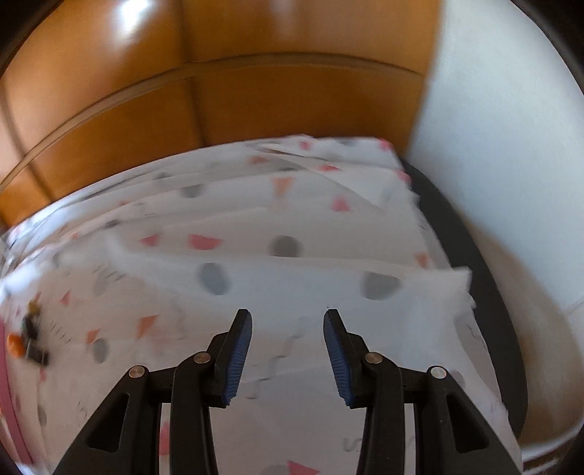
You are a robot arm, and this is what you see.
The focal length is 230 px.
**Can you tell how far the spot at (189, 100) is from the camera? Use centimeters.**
Roughly 24.1 centimeters from the viewpoint.

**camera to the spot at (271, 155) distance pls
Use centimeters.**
The spot at (271, 155) sits about 29.9 centimeters away.

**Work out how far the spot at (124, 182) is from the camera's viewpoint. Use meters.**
It's about 0.288 meters away.

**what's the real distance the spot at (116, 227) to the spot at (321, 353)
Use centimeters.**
Approximately 28.3 centimeters.

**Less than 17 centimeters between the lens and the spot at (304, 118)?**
No.

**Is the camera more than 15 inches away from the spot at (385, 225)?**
No.

